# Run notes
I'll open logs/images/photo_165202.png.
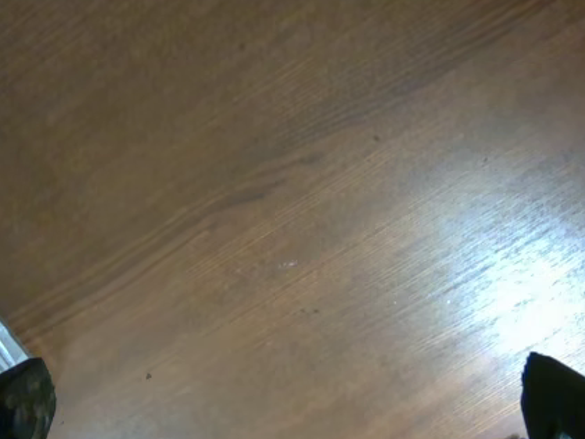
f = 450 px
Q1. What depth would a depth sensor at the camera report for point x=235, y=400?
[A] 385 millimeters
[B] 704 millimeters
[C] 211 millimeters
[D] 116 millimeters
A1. A

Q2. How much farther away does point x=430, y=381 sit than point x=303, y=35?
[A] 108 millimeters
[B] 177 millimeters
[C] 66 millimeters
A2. C

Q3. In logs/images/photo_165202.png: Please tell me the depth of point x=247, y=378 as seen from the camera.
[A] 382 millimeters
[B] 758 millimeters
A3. A

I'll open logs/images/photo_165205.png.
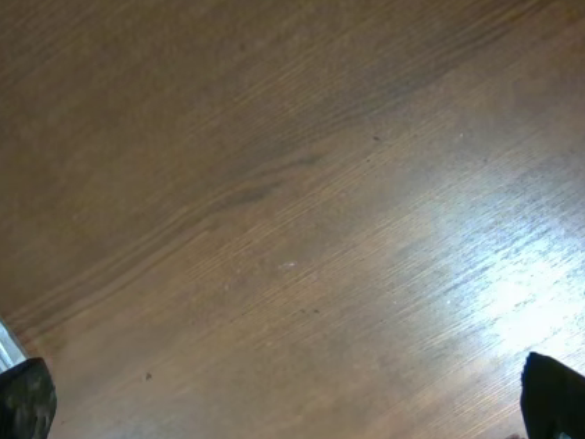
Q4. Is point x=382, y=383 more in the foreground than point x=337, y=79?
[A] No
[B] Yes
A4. A

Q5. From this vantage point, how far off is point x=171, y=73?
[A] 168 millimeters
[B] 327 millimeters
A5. B

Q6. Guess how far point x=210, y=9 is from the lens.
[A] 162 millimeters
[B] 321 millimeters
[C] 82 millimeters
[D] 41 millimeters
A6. B

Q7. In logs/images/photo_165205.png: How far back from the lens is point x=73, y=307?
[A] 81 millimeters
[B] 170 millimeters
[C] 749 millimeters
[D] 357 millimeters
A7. D

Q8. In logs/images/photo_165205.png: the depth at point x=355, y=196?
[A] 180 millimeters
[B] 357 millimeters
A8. B

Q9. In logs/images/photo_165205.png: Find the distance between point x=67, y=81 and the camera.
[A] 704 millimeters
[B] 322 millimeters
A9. B

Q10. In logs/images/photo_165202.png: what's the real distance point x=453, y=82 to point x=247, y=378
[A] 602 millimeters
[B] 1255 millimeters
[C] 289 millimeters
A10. C

